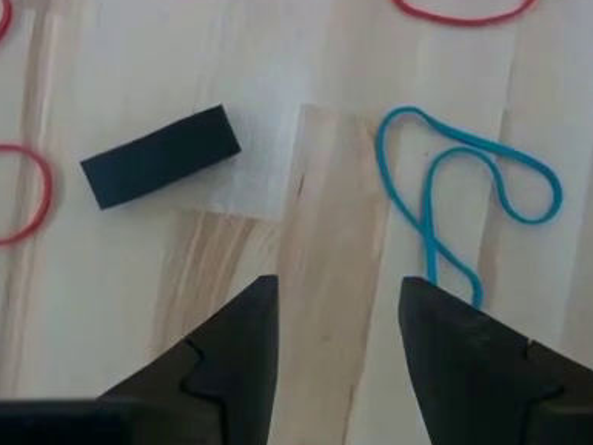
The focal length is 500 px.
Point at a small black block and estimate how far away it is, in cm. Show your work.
Pixel: (162, 154)
Edge pixels: (91, 187), (232, 128)
Size in the image = √((232 − 91)² + (187 − 128)²) = 153 px
Actual size ≈ 5.4 cm
Distance = focal length × actual size / size in the image = 500 × 5.4 / 153 = 17.6 cm
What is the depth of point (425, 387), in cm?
9.0
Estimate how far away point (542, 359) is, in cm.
6.8
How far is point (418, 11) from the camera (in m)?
0.206
